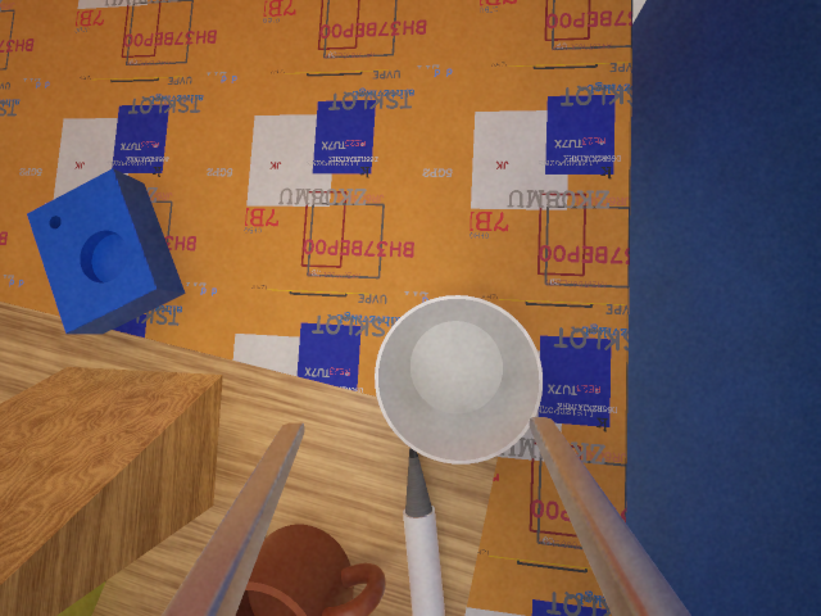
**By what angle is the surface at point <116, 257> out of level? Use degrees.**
0

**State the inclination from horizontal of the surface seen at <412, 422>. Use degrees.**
86

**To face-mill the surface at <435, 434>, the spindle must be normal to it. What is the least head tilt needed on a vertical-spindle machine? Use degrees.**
85

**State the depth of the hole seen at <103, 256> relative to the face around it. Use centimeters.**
0.8

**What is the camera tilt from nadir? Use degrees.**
8

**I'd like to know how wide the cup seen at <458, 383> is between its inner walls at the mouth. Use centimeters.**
7.2

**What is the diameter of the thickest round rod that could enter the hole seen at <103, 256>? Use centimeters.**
3.4

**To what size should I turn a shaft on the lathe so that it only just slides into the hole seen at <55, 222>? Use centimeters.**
0.9

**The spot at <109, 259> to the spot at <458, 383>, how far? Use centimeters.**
24.4

